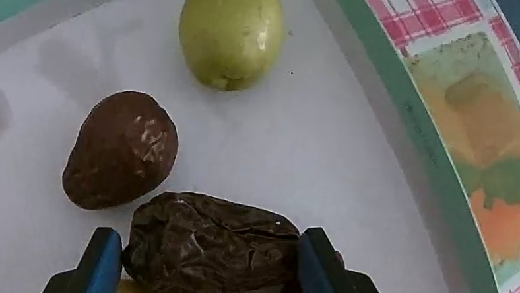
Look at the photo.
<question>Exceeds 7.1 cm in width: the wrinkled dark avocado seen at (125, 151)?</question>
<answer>no</answer>
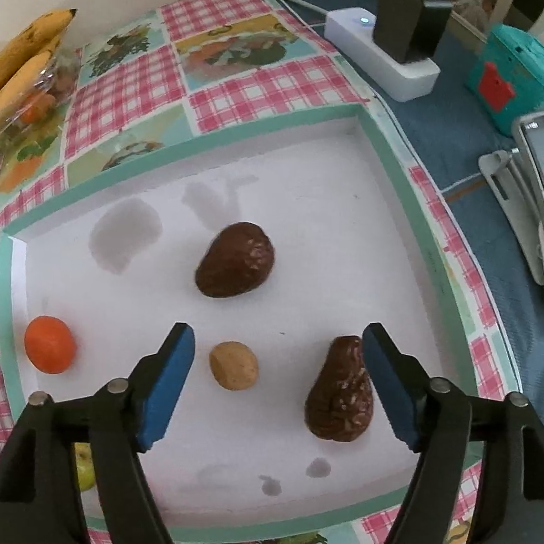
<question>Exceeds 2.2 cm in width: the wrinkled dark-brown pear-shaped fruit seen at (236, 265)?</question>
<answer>yes</answer>
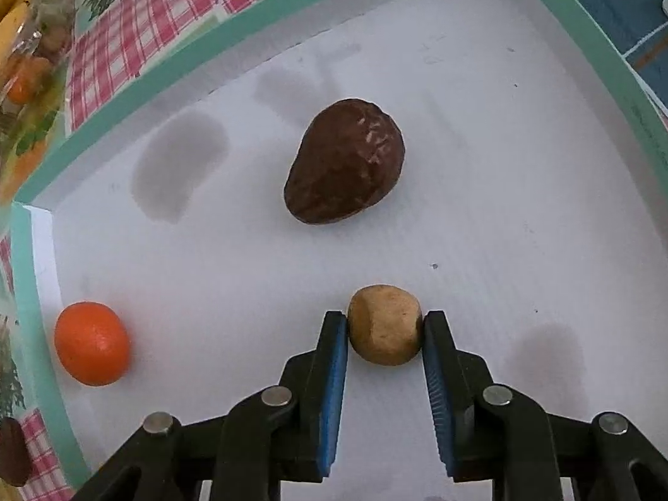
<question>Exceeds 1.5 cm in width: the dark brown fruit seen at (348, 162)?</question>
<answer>yes</answer>
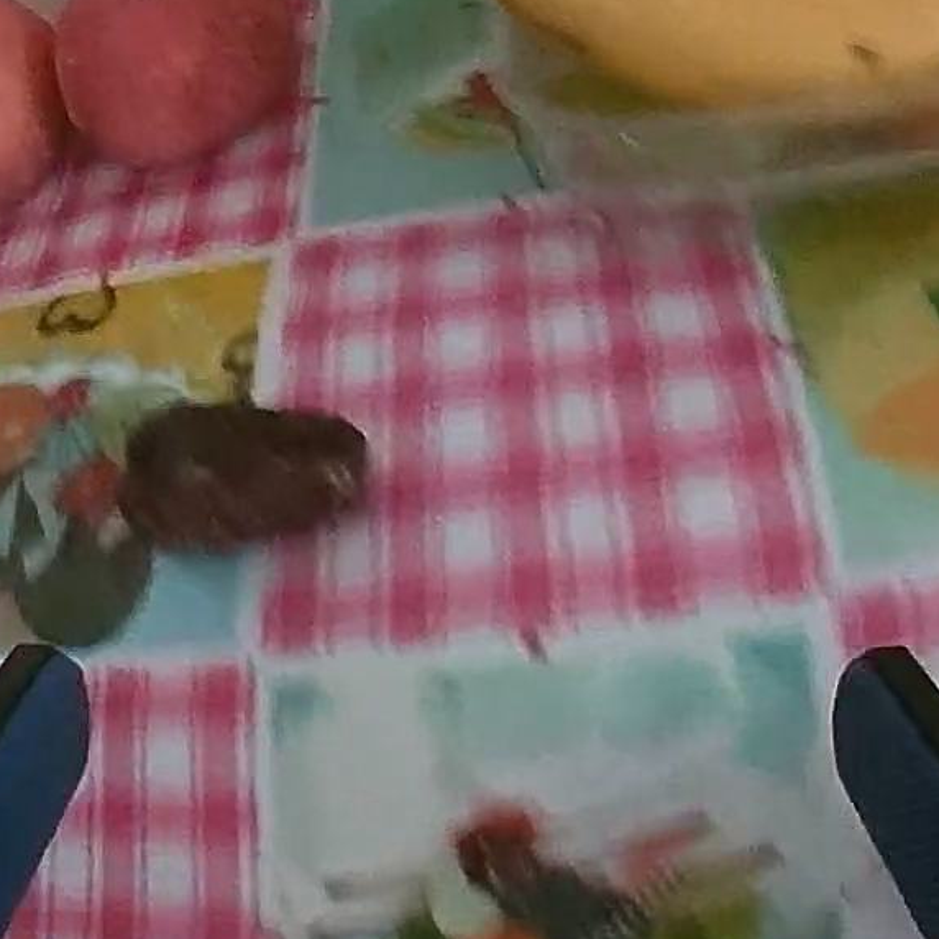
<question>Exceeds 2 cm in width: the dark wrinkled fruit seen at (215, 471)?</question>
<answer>yes</answer>
